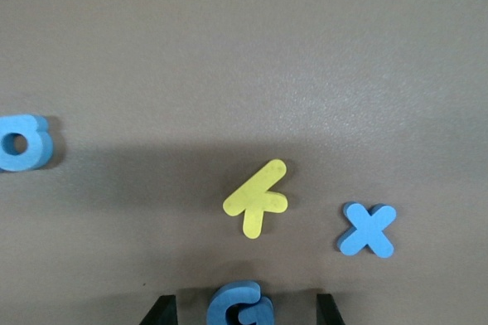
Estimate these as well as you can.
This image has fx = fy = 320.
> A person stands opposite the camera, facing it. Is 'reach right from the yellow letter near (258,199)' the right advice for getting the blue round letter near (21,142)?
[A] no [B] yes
[B]
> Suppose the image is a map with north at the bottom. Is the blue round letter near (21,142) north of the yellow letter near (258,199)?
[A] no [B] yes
[A]
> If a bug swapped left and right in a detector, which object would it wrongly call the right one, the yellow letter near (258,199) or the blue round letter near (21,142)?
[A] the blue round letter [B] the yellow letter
[A]
